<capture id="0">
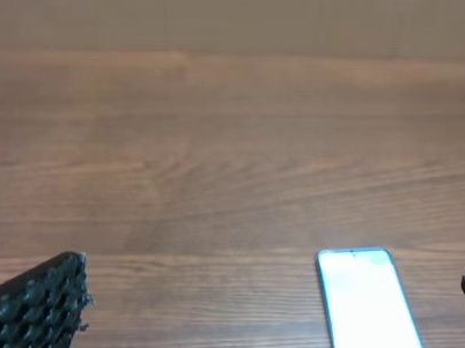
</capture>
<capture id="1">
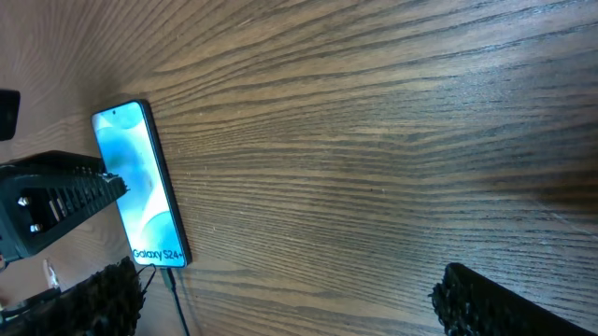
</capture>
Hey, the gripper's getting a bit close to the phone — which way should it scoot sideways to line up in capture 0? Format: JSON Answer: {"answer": "right"}
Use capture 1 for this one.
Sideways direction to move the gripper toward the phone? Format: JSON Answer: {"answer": "left"}
